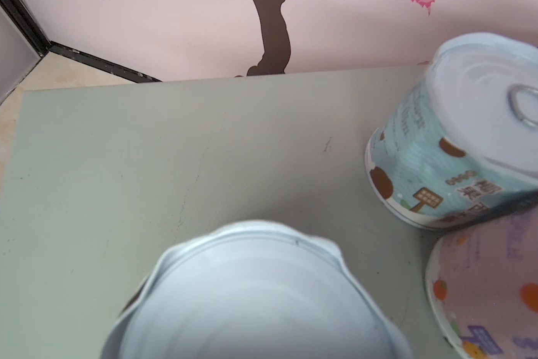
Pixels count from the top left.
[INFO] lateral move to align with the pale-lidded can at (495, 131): 101mm right
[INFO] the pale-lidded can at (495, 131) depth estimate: 107mm
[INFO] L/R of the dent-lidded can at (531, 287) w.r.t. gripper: right
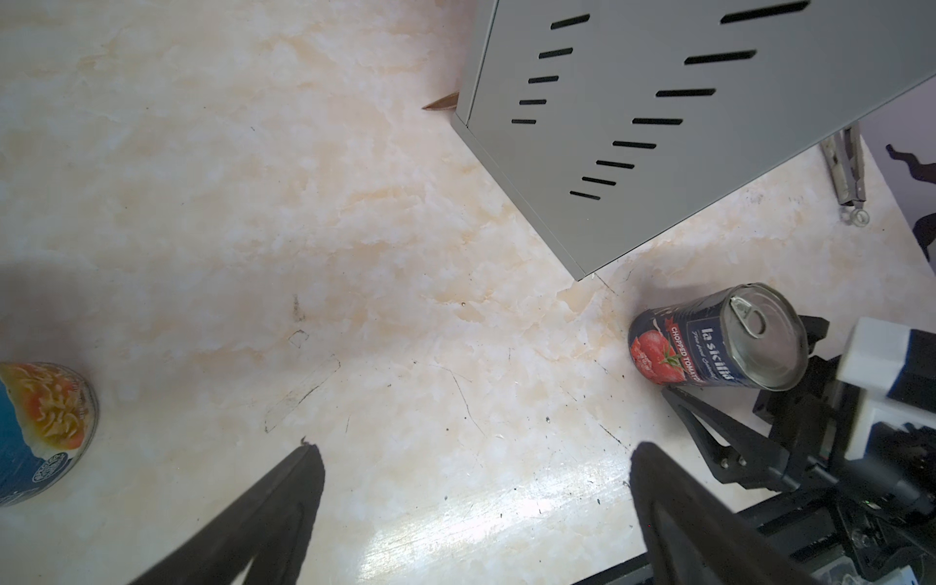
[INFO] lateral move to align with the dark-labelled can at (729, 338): 187mm right
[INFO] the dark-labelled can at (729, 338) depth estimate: 236mm
